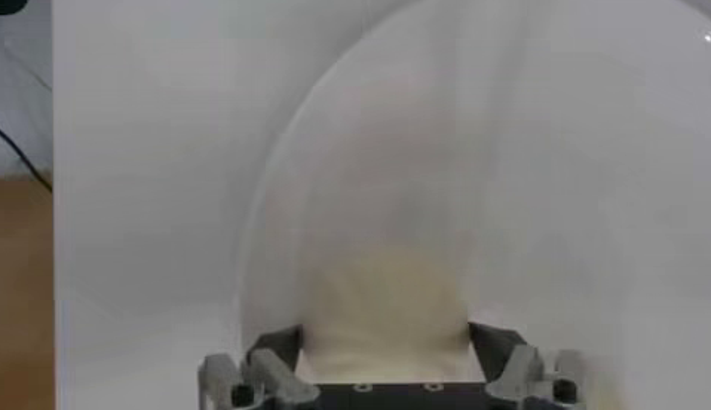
depth from camera for point (450,245) -> Approx. 24.5 cm.
Tell me the distance from the viewpoint to point (621,354). -> Approx. 25.8 cm.
How far from point (450,245) is point (309,369)? -> Approx. 9.4 cm.
